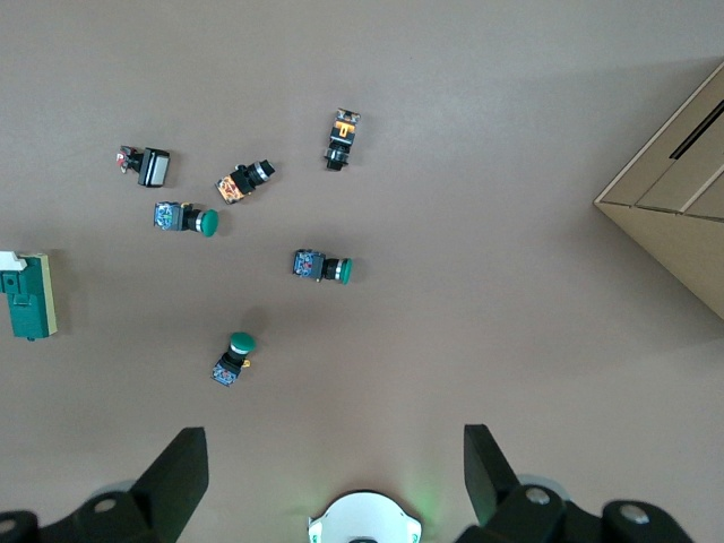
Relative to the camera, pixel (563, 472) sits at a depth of 71.3 cm.
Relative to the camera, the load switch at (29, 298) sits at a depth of 61.3 cm.
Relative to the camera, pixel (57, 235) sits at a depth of 62.8 cm.
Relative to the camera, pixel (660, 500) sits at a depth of 72.3 cm.
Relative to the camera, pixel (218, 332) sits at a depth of 66.1 cm.
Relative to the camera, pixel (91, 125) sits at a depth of 59.1 cm.
